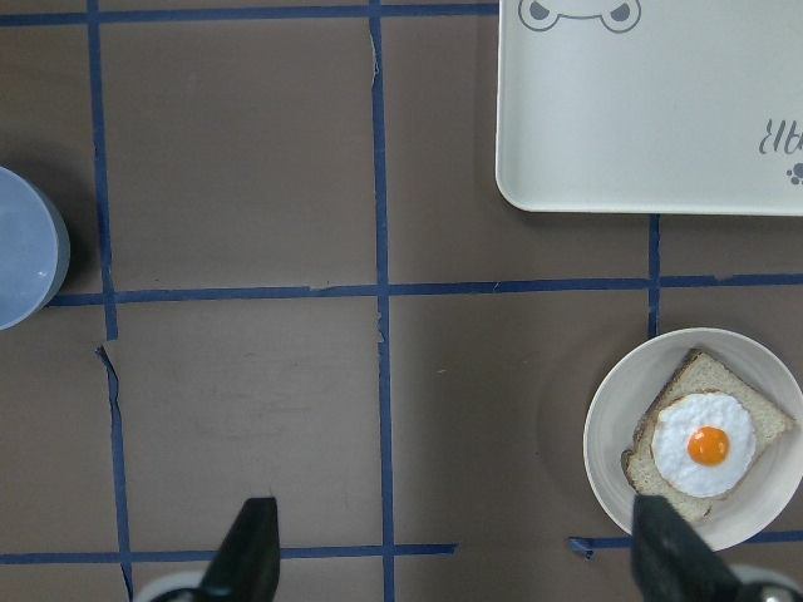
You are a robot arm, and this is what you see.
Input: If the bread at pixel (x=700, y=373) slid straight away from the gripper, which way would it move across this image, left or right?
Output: right
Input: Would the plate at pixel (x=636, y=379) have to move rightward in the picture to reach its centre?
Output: no
